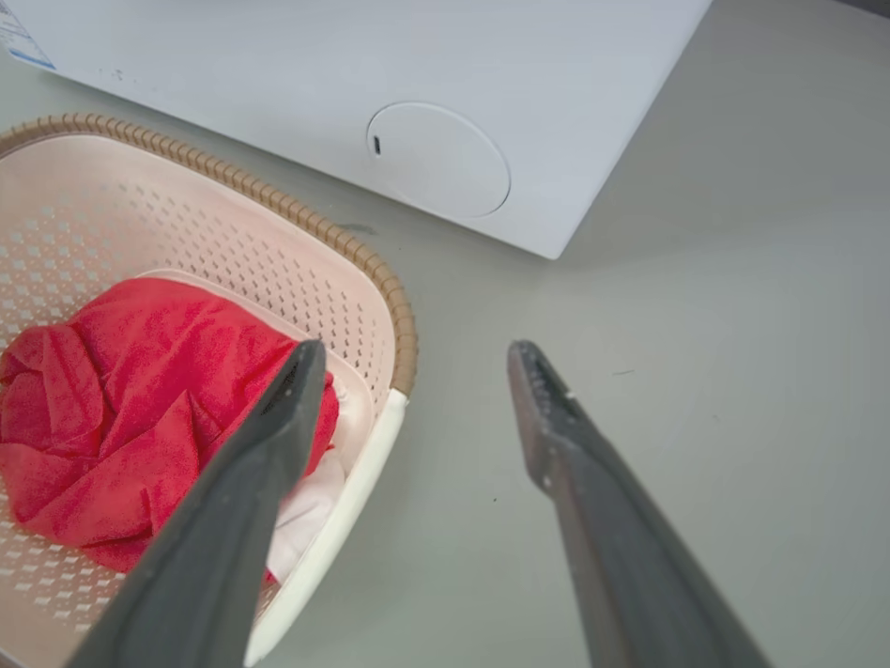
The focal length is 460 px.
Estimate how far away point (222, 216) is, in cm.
31.8
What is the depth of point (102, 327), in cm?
34.9
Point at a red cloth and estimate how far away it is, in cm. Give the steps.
Position in the image: (137, 380)
Opposite edges: (20, 524), (197, 288)
Size in the image = √((197 - 20)² + (524 - 288)²) = 295 px
Physical size ≈ 19.3 cm
Depth = focal length × physical size / size in the image = 460 × 19.3 / 295 = 30.1 cm
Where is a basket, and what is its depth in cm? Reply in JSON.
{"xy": [104, 204], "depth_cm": 34.6}
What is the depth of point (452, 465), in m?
0.374
